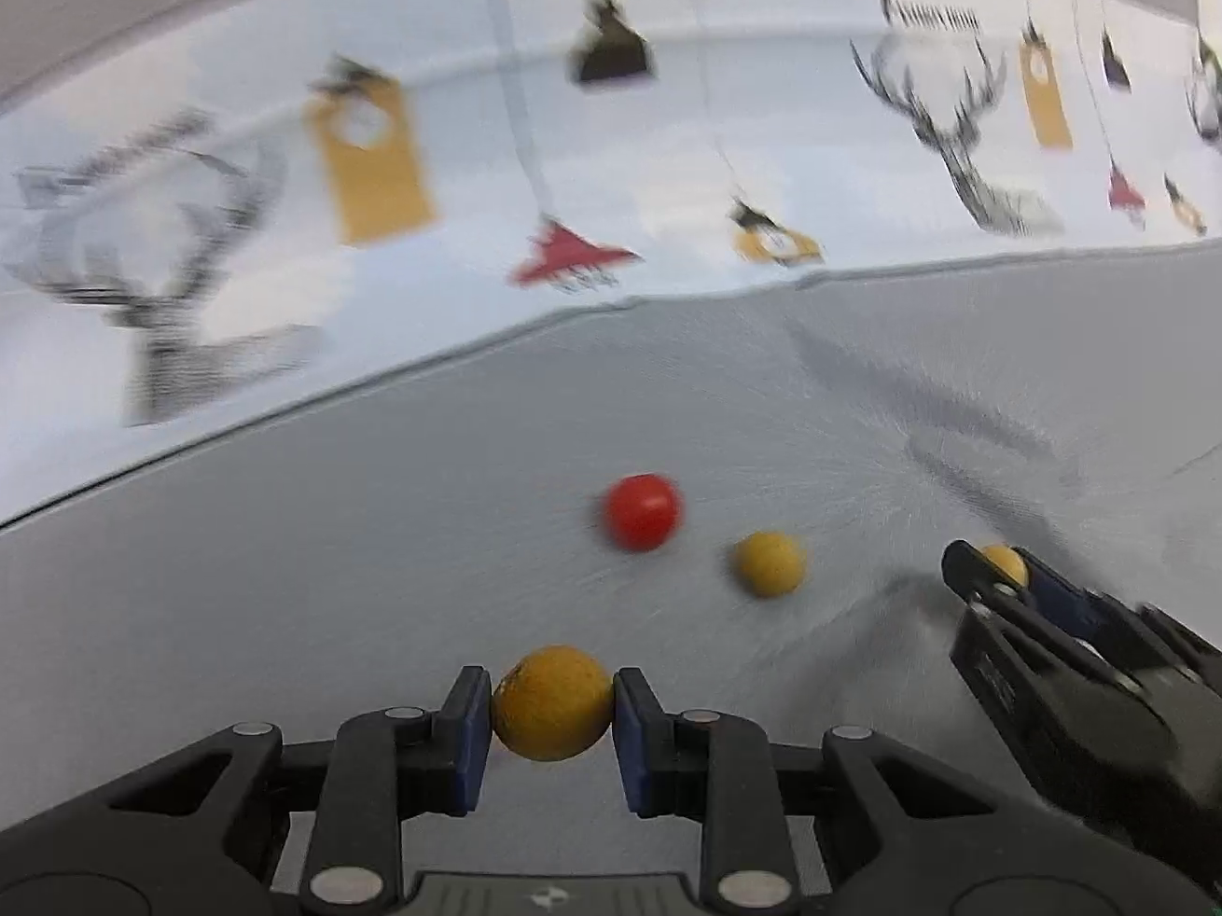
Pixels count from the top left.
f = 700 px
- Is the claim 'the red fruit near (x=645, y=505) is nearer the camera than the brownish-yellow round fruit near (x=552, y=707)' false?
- yes
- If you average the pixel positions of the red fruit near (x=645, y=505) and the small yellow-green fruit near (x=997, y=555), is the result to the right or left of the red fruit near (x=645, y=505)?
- right
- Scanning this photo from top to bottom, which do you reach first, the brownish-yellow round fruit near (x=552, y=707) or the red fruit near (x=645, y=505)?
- the red fruit
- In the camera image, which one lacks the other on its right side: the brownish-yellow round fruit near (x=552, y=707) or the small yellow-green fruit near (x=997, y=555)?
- the small yellow-green fruit
